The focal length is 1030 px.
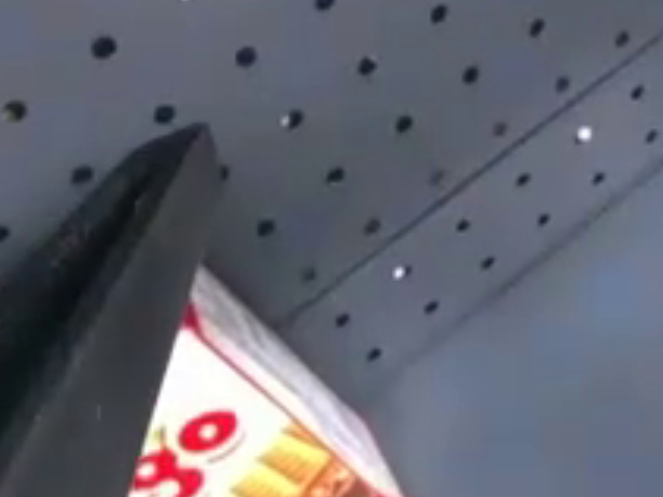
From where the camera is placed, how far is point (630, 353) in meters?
0.353

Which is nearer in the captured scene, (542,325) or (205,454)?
(205,454)

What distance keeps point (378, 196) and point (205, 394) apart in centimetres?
9.3

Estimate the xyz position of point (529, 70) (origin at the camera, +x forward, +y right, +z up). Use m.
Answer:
(0.315, 0.062, 0.055)

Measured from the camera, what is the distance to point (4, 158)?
26.4 cm

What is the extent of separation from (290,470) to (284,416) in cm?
2.2

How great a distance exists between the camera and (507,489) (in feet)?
1.136

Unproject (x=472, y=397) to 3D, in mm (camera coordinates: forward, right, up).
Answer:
(363, 51, -53)

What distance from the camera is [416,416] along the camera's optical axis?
0.366m

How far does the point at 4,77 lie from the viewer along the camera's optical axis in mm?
252

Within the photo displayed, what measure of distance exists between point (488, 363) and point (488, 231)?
50 mm

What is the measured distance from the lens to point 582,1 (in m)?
0.308

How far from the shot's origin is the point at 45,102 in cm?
26.0

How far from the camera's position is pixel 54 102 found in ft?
0.853

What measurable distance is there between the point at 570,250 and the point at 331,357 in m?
0.096

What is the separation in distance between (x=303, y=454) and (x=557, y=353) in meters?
0.117

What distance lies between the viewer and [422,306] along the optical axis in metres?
0.361

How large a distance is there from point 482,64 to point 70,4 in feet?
0.390

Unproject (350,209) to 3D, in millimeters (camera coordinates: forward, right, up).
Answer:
(320, 7, 12)
